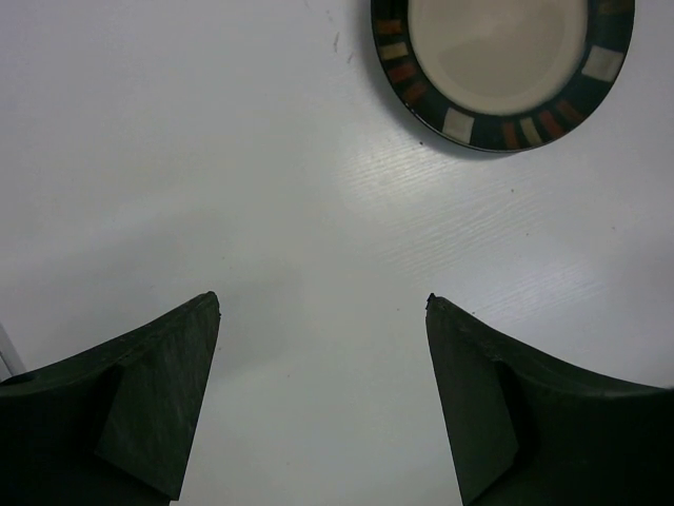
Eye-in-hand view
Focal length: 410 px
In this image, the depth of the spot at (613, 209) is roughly 390 millimeters.
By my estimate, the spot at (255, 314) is 366 millimeters from the camera.
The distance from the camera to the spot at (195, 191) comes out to 347 millimeters.
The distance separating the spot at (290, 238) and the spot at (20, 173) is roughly 223 millimeters.
